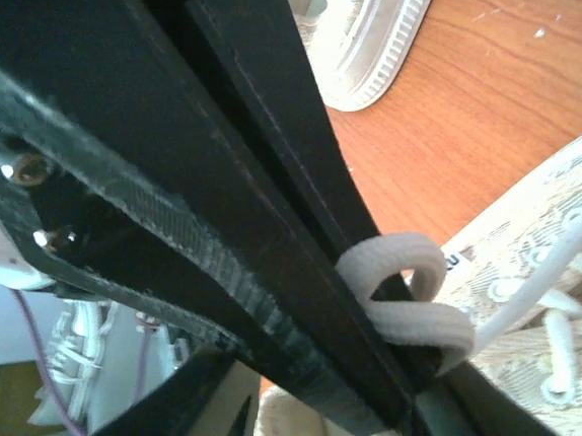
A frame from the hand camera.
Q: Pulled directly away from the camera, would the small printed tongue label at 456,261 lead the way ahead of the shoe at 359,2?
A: no
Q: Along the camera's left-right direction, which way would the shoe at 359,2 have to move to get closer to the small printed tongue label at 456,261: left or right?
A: right
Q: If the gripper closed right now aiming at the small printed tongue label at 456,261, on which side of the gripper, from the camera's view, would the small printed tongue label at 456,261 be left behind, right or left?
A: right
